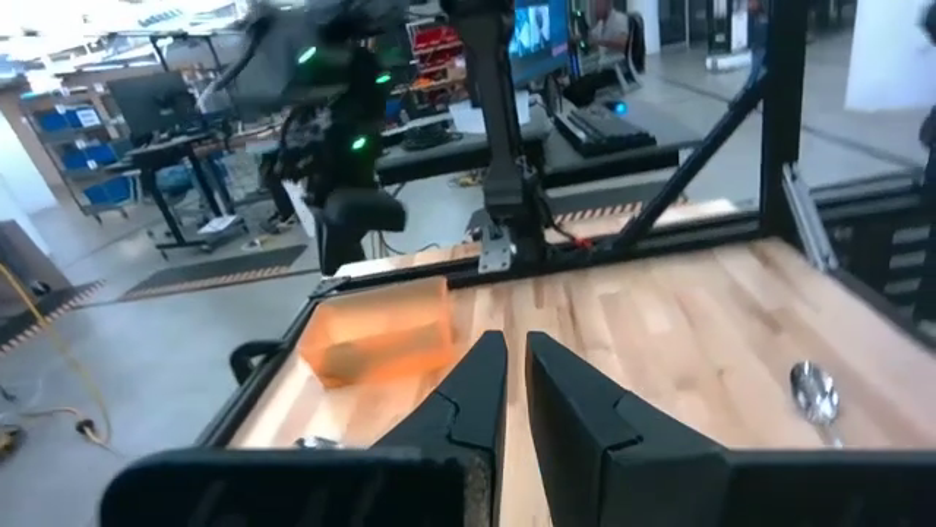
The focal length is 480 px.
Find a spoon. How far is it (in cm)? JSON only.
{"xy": [810, 381], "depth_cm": 41.5}
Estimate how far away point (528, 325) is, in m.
0.628
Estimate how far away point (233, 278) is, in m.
3.571
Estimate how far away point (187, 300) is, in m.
3.378
